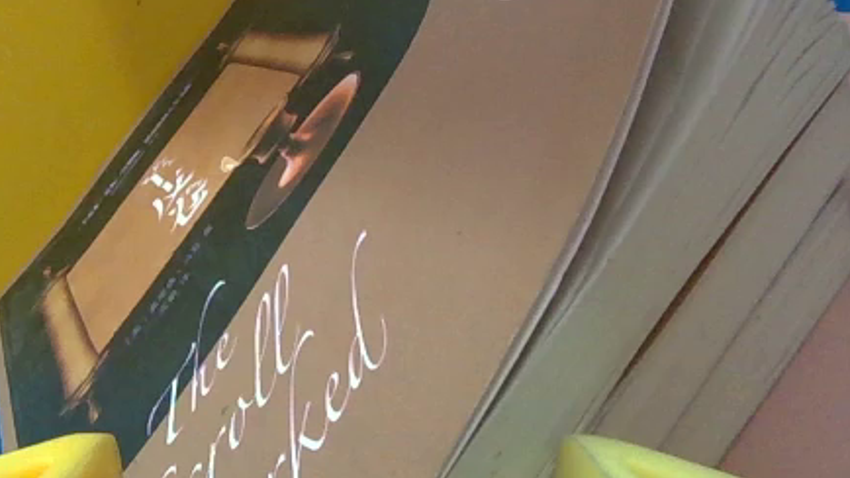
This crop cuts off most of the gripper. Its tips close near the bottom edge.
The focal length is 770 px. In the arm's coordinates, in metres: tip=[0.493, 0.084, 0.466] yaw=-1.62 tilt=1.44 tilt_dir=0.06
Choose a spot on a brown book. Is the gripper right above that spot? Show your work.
Brown book: at (490, 216)
Where the gripper would land: (341, 472)
Error right in the picture ≈ 0.030 m
Error up in the picture ≈ 0.021 m
Picture right, in the arm's axes = (cos(yaw), sin(yaw)) = (cos(-1.62), sin(-1.62)) = (-0.049, -0.999)
Picture up, in the arm's axes = (-sin(yaw), cos(yaw)) = (0.999, -0.049)
Move = error right × picture right + error up × picture up = 0.030 × (-0.049, -0.999) + 0.021 × (0.999, -0.049) = (0.020, -0.031) m
New position = tip + move = (0.493, 0.084) + (0.020, -0.031) = (0.513, 0.053) m
Distance to move = √(0.020² + (-0.031)²) = 0.037 m
Lined up (within 0.02 m)? 0.037 ≥ 0.02, so no
